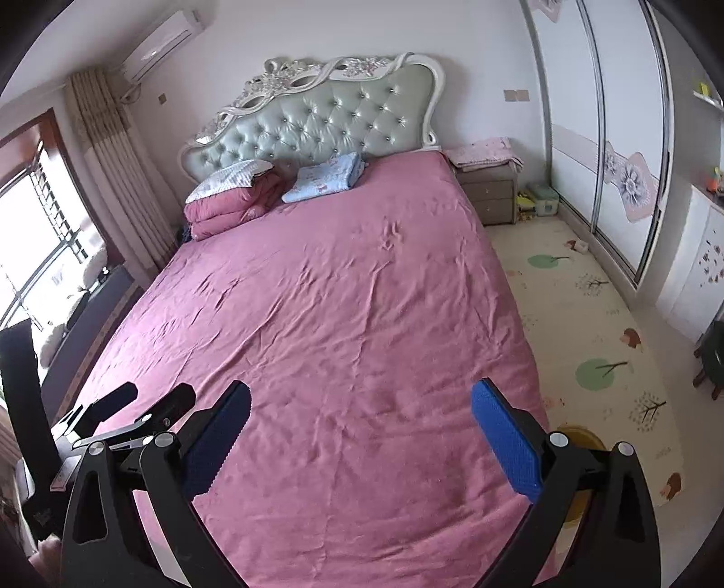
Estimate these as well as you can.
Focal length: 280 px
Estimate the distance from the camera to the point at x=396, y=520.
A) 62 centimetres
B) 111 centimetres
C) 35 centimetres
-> C
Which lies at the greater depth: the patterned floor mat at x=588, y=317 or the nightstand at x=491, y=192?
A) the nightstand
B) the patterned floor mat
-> A
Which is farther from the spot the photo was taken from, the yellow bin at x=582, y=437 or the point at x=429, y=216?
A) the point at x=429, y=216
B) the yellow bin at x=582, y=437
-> A
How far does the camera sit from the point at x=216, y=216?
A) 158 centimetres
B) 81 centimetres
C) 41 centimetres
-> A
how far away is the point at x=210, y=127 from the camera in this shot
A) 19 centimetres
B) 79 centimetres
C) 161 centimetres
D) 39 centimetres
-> C
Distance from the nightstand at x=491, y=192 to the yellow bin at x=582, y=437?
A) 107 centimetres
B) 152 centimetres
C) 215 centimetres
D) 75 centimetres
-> B
